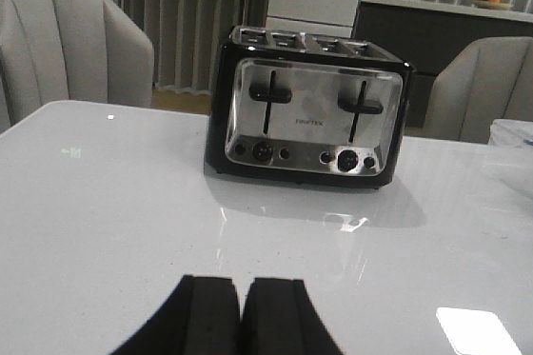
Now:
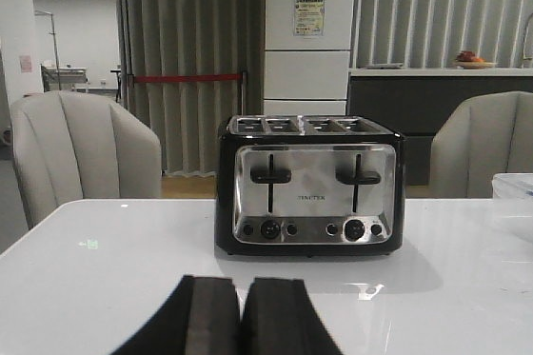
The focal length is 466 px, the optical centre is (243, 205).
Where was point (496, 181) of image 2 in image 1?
[495, 126]
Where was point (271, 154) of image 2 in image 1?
[274, 71]
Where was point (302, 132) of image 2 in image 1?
[308, 51]
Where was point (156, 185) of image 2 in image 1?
[147, 94]
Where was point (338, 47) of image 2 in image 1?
out of view
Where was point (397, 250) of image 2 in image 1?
[386, 186]
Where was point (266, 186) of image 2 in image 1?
[264, 104]
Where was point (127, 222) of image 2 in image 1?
[114, 128]
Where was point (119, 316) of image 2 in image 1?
[102, 221]
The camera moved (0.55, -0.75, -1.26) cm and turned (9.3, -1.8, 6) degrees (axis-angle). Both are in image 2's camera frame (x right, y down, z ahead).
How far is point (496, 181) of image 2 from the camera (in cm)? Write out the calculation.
Same point in image 1: (495, 126)
Lens distortion: small
Corrected for the turn = (495, 126) rotated by (-9.3, 1.8, -6) degrees = (504, 175)
Disparity in x = 504 - 496 = 8 px, too small to triangulate
Depth by eye ~ 79.1 cm
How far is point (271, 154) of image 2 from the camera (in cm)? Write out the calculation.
Same point in image 1: (274, 71)
Lens distortion: small
Corrected for the turn = (274, 71) rotated by (-9.3, 1.8, -6) degrees = (278, 146)
Disparity in y = 146 - 154 = -8 px, too small to triangulate
Depth by eye ~ 61.1 cm
